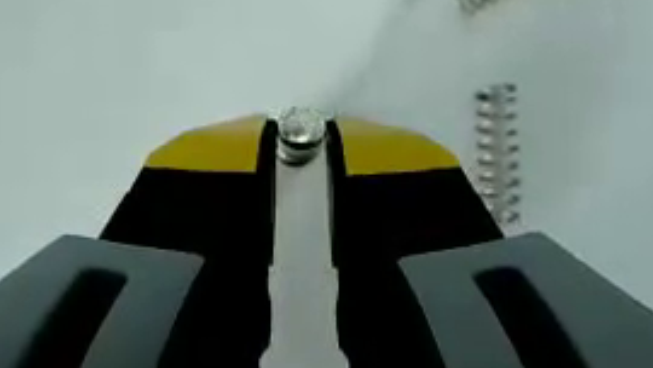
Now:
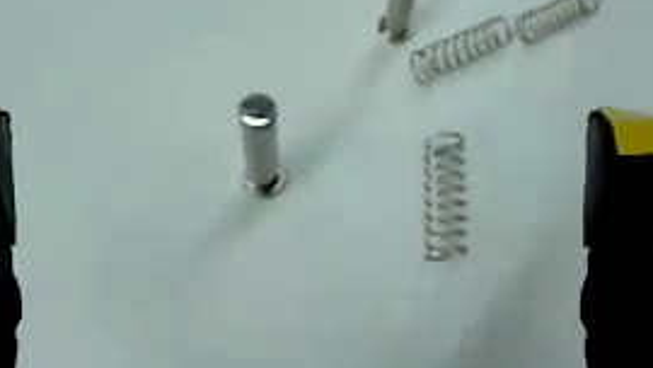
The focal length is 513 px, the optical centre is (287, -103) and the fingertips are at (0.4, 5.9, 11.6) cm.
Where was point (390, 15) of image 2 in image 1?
out of view
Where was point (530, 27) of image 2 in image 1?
out of view
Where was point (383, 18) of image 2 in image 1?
out of view
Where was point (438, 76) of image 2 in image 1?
[485, 3]
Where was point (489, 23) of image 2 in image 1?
out of view
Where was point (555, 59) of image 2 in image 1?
out of view
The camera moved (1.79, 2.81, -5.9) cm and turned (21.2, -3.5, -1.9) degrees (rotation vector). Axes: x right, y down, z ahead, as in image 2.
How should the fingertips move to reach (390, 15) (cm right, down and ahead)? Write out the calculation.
In image 1: out of view, so can't triangulate
Depth by eye ≈ 22.8 cm
Right of the camera ≈ 4.7 cm
Down from the camera ≈ 5.4 cm
Offset = (right, down, depth) - fingertips = (4.7, 5.4, 22.8) - (0.4, 5.9, 11.6) = (4.3, -0.5, 11.2) cm
Between the fingers? no
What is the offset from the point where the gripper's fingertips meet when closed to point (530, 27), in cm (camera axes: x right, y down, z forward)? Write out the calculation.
In image 1: out of view, so can't triangulate
Depth by eye ≈ 22.8 cm
Right of the camera ≈ 12.0 cm
Down from the camera ≈ 6.4 cm
Offset = (right, down, depth) - fingertips = (12.0, 6.4, 22.8) - (0.4, 5.9, 11.6) = (11.6, 0.5, 11.2) cm
Between the fingers? no
